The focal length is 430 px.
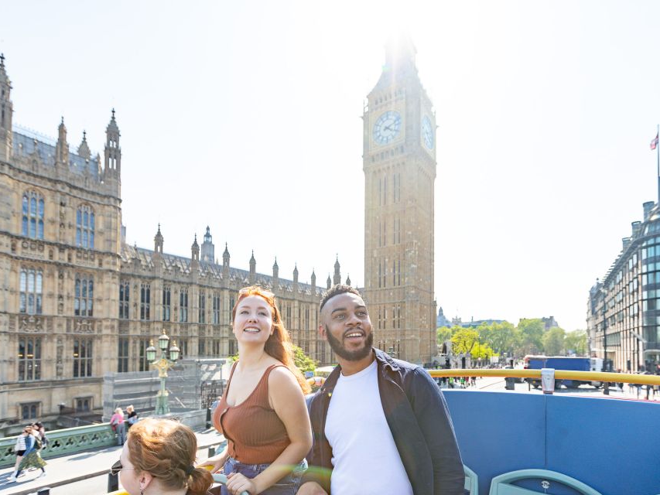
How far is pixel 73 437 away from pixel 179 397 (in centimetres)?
1296

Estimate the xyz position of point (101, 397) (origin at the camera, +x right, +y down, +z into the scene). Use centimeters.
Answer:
(-1486, 980, 2777)

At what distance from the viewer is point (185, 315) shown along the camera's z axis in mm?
36214

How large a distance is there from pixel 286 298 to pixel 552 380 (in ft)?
152

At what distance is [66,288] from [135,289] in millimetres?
5510

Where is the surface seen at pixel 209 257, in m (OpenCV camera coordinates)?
(-18.71, 1.50, 66.09)

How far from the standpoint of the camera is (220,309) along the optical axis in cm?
3949

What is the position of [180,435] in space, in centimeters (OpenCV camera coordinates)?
(-79, 99, 225)

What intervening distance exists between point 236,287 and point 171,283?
7627 millimetres

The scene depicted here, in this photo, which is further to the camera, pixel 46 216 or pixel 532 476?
pixel 46 216

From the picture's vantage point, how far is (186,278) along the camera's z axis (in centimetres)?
3631

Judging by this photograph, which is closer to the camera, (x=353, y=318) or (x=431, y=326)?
(x=353, y=318)

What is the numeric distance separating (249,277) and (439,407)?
43435 millimetres

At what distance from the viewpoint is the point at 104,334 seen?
92.6 ft

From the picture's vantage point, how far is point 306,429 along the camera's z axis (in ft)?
8.90

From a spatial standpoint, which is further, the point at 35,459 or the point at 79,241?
the point at 79,241

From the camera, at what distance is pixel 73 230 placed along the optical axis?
2783 centimetres

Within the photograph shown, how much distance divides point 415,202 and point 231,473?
55.4m

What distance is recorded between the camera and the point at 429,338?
58.3m

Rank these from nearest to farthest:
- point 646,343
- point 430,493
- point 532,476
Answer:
point 430,493 < point 532,476 < point 646,343

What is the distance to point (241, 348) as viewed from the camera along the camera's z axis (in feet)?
10.2

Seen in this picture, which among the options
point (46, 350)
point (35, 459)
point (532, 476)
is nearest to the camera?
point (532, 476)

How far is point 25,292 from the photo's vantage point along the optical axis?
25.0m
